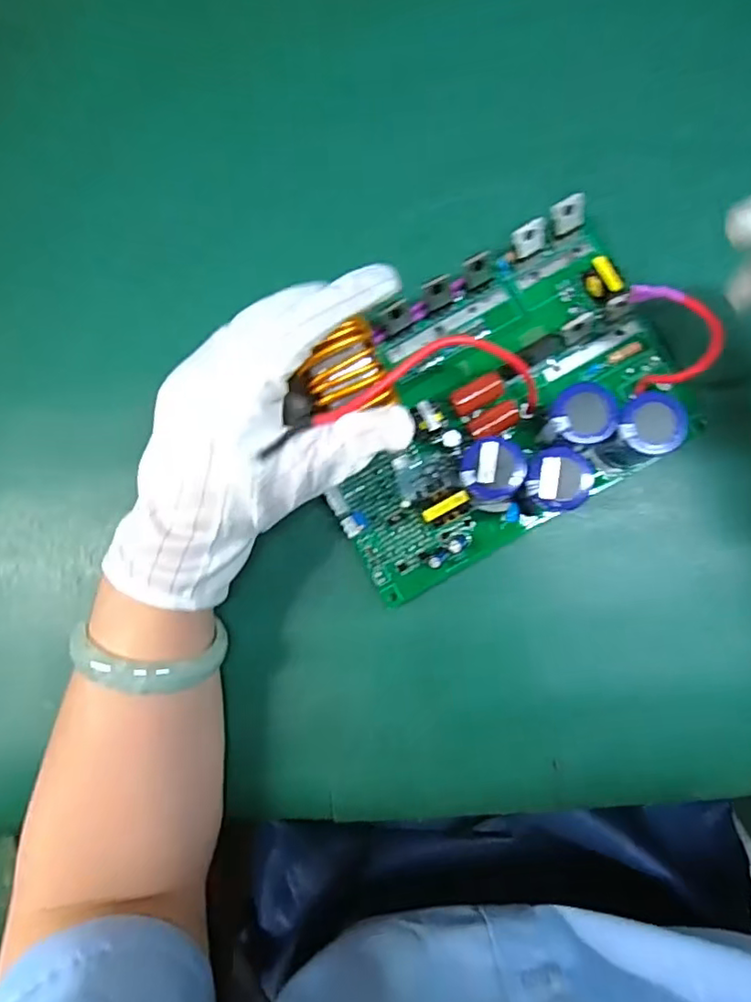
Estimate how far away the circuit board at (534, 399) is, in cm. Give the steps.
Edges: (328, 508), (699, 298)
Physical size ~ 21.1 cm
Size in the image = sqrt((699 - 328)**2 + (508 - 298)**2) = 426 px
Focal length ~ 590 px
Distance = focal length * physical size / size in the image = 590 * 21.1 / 426 = 29.2 cm
